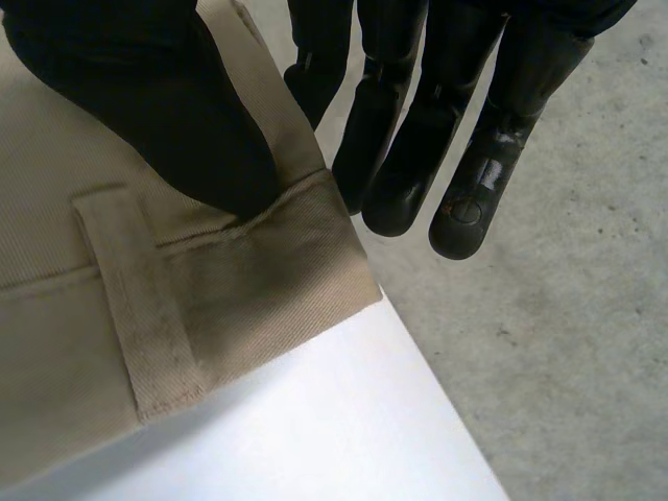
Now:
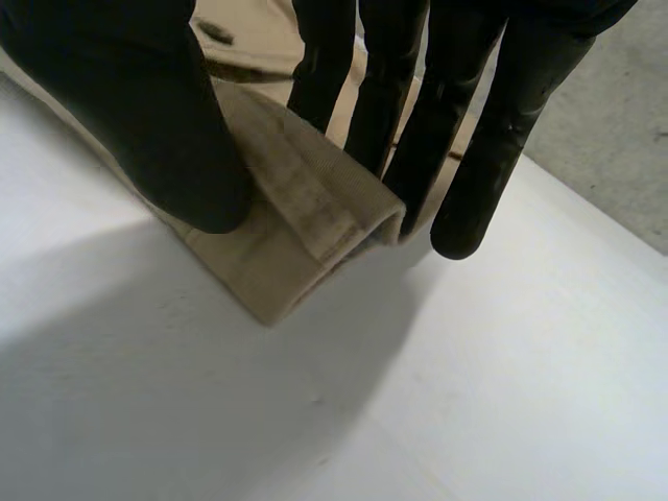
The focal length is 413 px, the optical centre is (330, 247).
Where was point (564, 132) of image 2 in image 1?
[428, 293]
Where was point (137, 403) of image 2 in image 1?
out of view
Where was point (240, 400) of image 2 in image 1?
out of view
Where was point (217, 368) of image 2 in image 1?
out of view
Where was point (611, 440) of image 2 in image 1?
out of view
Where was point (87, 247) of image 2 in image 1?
out of view
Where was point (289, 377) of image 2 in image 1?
out of view
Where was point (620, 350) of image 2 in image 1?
out of view
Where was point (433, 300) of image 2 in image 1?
out of view
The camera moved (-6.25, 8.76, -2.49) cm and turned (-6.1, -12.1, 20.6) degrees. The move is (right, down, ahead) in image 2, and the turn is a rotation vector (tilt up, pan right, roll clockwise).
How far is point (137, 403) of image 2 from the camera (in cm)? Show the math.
Same point in image 1: out of view, so can't triangulate
Estimated depth ≈ 9.2 cm
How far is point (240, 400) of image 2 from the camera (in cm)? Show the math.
Same point in image 1: out of view, so can't triangulate
Estimated depth ≈ 10.3 cm
